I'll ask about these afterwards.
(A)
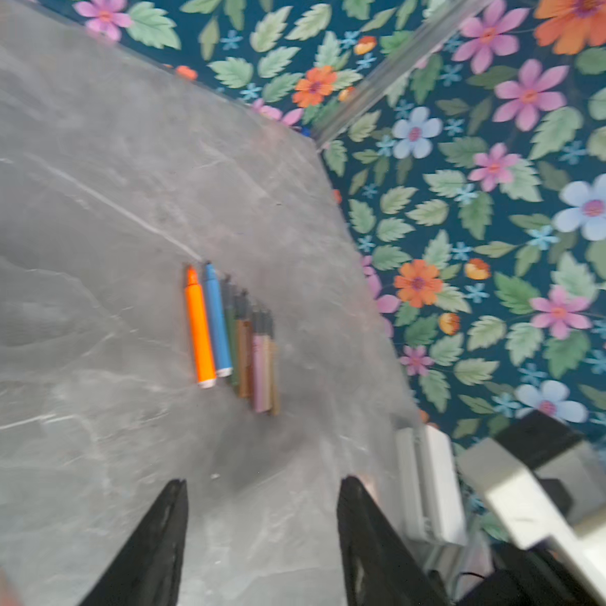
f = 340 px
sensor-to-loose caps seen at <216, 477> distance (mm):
314
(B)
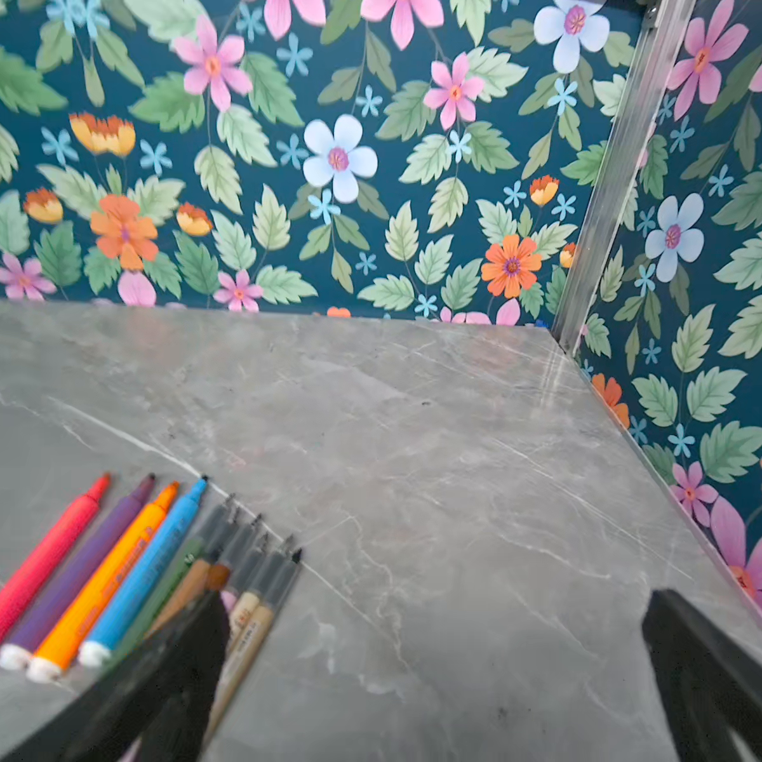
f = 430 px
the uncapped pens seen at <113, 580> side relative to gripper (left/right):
left
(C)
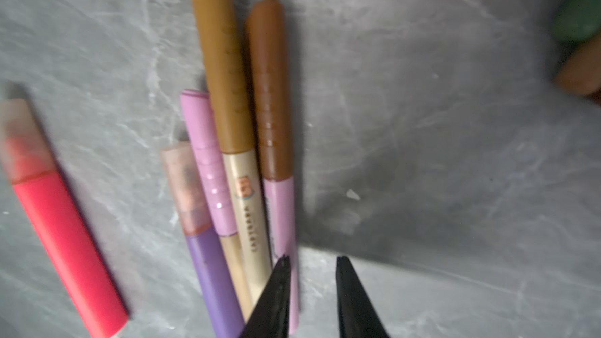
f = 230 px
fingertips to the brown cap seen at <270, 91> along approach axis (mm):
15
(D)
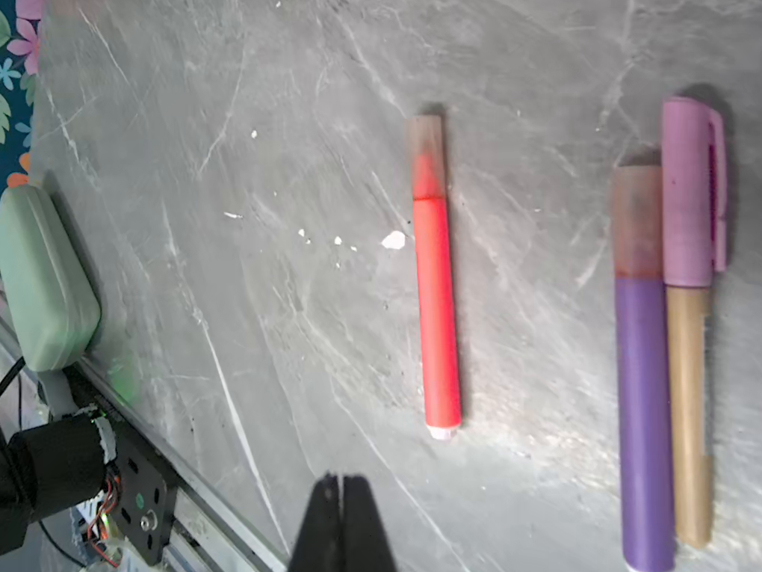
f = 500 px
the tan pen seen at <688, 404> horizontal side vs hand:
right
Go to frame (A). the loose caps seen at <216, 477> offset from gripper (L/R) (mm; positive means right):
-43
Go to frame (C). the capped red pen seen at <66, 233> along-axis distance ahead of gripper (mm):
23
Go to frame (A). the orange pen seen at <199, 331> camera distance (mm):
344
